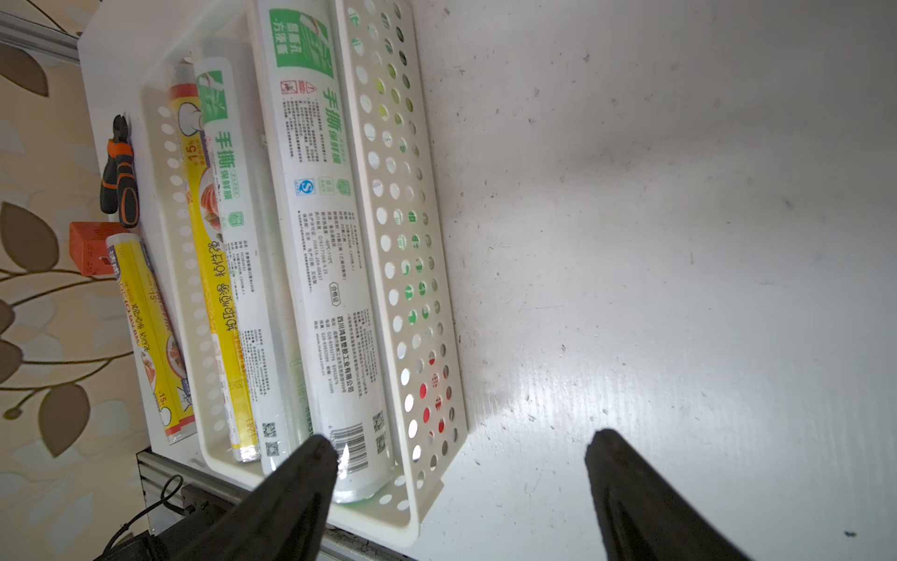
Input: Is the white basket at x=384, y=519 within a radius of 19 centimetres around the gripper fingertips?
Output: yes
